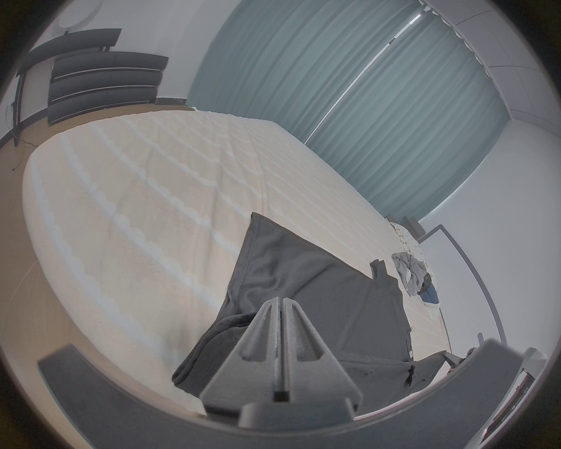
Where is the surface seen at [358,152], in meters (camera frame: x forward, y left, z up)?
(1.347, -0.810, 0.734)

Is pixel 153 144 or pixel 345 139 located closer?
pixel 153 144

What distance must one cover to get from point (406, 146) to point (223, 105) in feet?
6.905

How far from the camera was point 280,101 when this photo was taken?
128.9cm

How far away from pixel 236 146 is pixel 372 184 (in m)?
1.578

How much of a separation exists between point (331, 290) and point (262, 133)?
73.2cm

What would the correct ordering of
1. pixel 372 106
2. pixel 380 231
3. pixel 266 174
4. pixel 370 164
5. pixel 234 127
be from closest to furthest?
pixel 266 174, pixel 234 127, pixel 380 231, pixel 372 106, pixel 370 164

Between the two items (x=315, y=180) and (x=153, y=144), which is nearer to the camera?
(x=153, y=144)

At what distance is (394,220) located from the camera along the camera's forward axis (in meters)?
1.523

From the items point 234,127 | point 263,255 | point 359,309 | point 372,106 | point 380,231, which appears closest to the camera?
point 263,255

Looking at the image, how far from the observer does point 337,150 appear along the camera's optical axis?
140.0 cm

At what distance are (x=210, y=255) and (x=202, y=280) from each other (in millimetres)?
35

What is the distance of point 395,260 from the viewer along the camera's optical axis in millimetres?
647

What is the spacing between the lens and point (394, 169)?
1.326m

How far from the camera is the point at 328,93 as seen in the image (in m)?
1.131

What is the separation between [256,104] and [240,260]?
1800 mm

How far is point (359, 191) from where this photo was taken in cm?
155.7

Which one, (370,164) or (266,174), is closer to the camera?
(266,174)

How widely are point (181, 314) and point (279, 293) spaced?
12.1 cm

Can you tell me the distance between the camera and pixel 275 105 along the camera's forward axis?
4.363ft

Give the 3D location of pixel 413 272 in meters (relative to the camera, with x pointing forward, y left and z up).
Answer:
(0.570, -0.660, -0.237)

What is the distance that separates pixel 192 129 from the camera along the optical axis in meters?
0.347

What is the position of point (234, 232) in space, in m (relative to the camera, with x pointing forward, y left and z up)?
(0.229, 0.070, -0.013)
